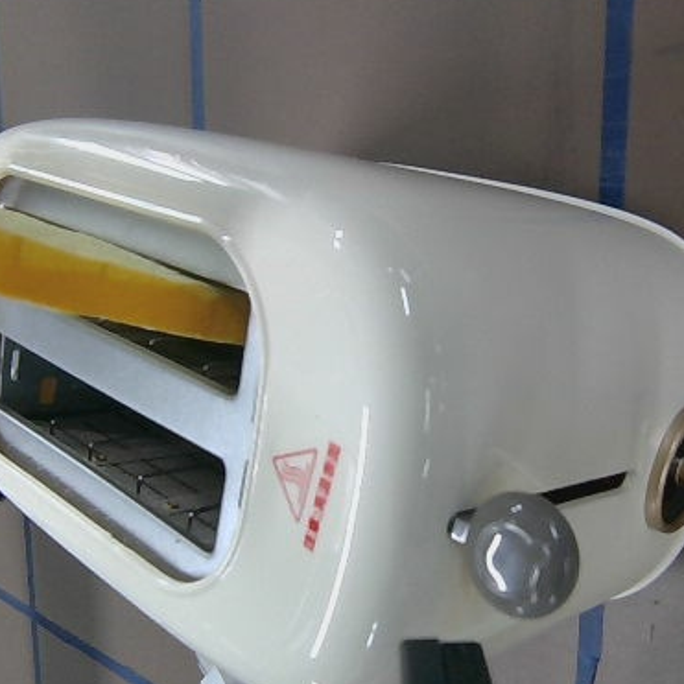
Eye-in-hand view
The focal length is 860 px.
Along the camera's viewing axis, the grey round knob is 17 cm out.
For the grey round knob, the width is 2 cm.
